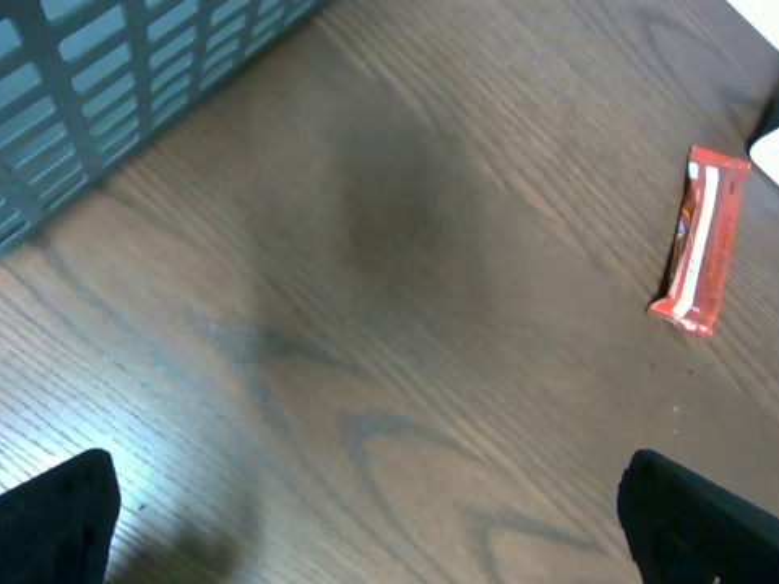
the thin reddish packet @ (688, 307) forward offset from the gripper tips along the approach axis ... 32 centimetres
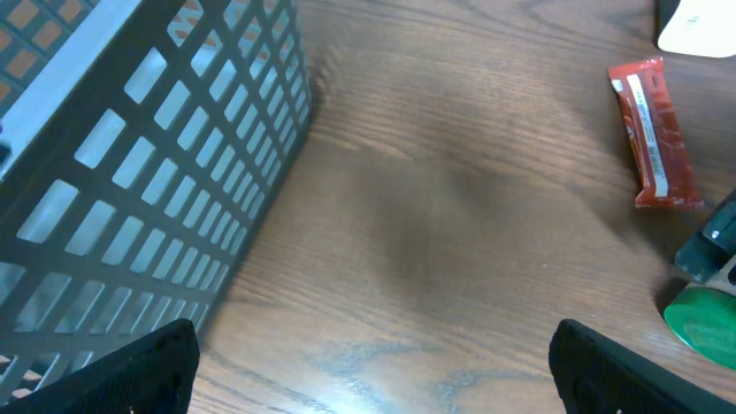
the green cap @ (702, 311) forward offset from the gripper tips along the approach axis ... 15 centimetres
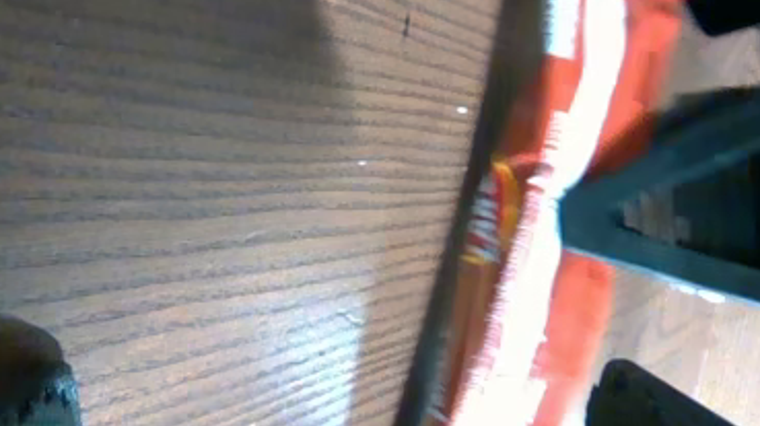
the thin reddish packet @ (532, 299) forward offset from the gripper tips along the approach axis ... 8 centimetres
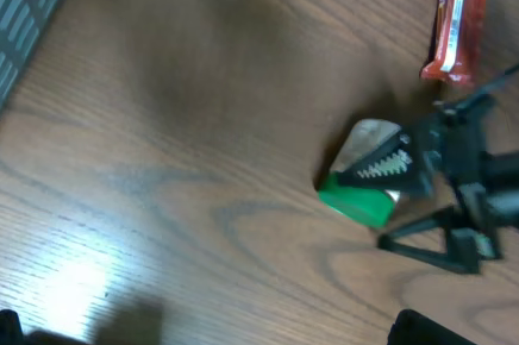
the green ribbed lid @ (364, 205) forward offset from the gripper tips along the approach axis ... 23 centimetres
